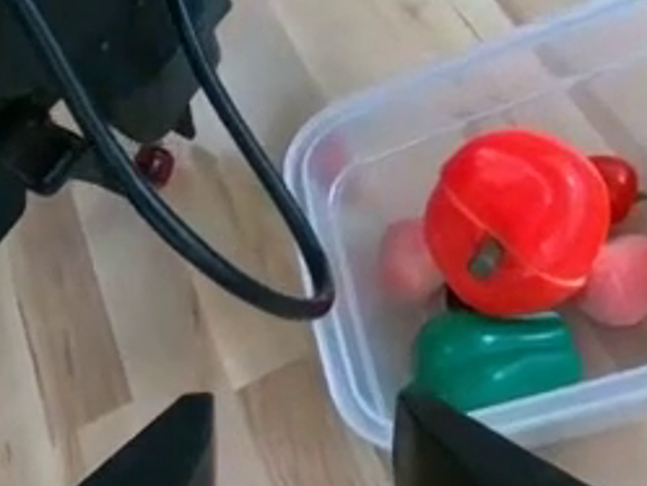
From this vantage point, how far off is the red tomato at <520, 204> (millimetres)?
Depth: 261 millimetres.
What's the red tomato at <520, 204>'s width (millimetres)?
Looks like 53 millimetres.
